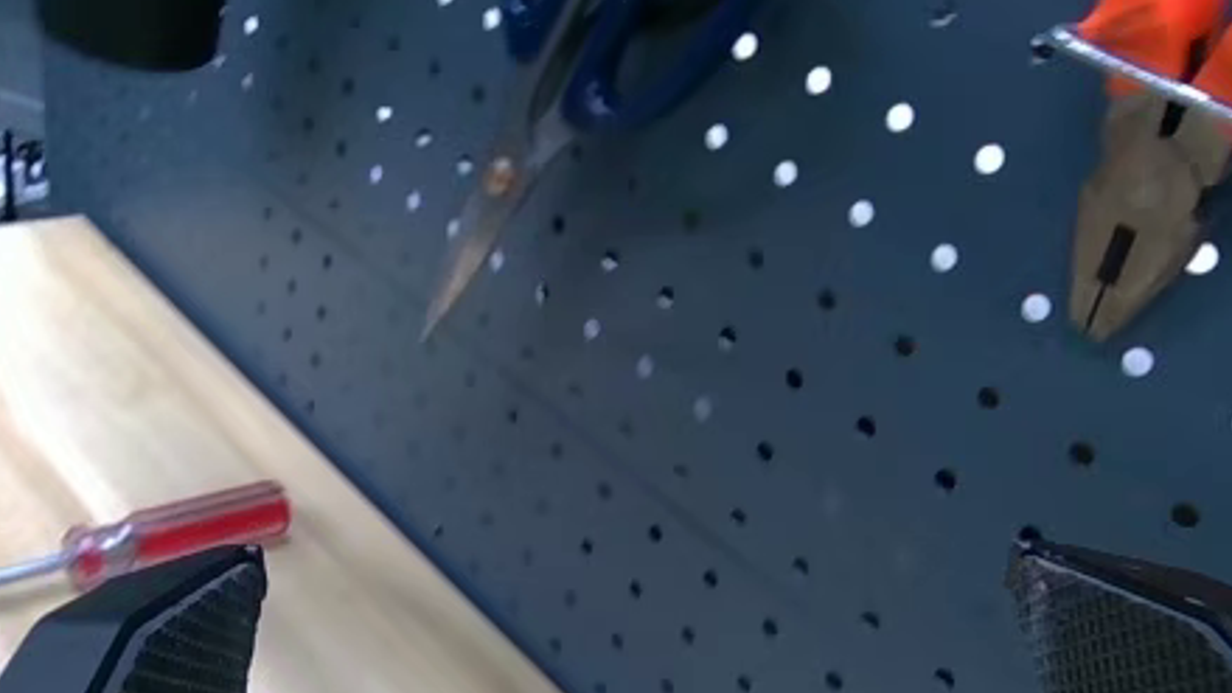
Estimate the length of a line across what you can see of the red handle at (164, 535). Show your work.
Physical span ≈ 8.3 cm
Edges: (68, 560), (288, 504)
Span in pixels = √((288 − 68)² + (560 − 504)²) = 227 px
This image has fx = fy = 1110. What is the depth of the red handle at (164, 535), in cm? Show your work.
Distance = focal length × physical span / span in pixels = 1110 × 8.3 / 227 = 40.6 cm
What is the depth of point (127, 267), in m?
0.601
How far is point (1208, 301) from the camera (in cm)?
21.6
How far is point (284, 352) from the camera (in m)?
0.520
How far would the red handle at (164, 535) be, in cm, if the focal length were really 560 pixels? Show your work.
Distance = focal length × physical span / span in pixels = 560 × 8.3 / 227 = 20.5 cm
